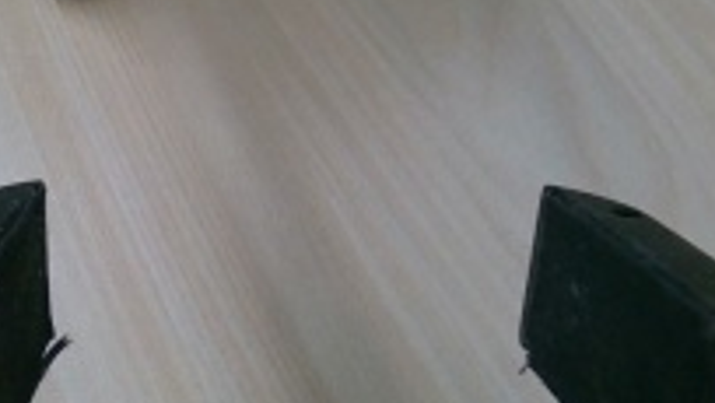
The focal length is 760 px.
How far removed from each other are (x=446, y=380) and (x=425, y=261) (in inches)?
1.13

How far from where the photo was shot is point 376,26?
0.688 ft

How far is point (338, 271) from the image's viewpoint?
19.2 cm

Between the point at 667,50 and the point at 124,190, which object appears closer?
the point at 124,190

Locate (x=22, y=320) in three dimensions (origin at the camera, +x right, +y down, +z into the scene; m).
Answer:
(-0.040, 0.014, 0.086)

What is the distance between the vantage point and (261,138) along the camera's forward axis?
0.654 feet

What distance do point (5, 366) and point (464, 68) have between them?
15.5cm

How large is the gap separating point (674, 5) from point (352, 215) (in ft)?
0.34

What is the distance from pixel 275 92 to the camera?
0.20 m

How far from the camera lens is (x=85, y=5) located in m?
0.20

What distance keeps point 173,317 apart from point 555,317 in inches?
4.32

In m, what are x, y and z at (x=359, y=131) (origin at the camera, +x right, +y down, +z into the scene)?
(0.000, -0.018, 0.202)

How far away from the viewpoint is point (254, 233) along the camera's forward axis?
0.633 feet

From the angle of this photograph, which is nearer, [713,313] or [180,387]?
[713,313]

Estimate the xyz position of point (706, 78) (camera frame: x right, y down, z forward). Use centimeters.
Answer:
(8.7, -3.2, 21.3)

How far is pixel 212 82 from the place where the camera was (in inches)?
7.95

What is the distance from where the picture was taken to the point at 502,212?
0.656 feet

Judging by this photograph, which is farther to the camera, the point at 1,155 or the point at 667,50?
the point at 667,50

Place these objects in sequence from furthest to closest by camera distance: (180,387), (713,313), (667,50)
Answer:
1. (667,50)
2. (180,387)
3. (713,313)

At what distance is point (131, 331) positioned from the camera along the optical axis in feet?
0.60

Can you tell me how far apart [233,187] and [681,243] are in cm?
12.4

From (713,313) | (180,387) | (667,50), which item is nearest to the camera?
(713,313)

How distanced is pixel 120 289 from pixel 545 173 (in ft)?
0.36
